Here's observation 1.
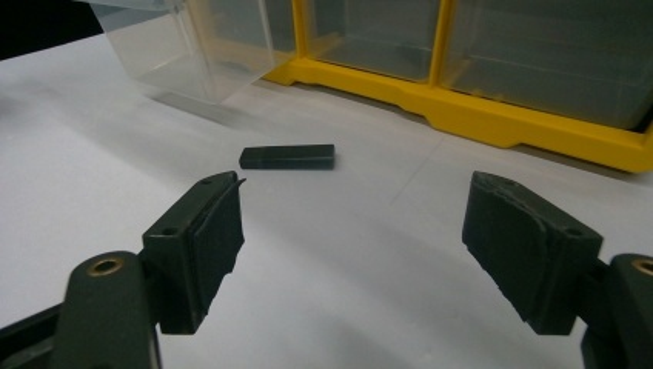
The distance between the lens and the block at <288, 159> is 21.0 centimeters.
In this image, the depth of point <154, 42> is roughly 22.9 centimeters.
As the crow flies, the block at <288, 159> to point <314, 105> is 8.7 centimeters.
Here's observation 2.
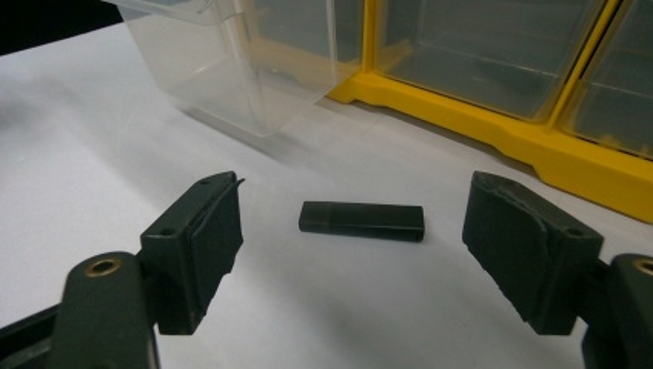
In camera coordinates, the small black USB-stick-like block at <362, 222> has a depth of 16.2 centimeters.
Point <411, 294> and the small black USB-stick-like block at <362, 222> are 3.9 centimeters apart.
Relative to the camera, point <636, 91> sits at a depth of 15.1 centimeters.
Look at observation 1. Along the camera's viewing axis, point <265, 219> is 18.5 centimeters out.
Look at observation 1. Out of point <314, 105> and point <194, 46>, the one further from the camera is point <314, 105>.
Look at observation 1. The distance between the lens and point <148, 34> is 22.7 centimeters.
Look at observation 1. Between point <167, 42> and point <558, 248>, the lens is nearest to point <558, 248>.
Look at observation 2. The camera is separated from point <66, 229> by 17.8 centimeters.
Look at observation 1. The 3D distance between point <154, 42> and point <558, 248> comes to 25.6 centimeters.
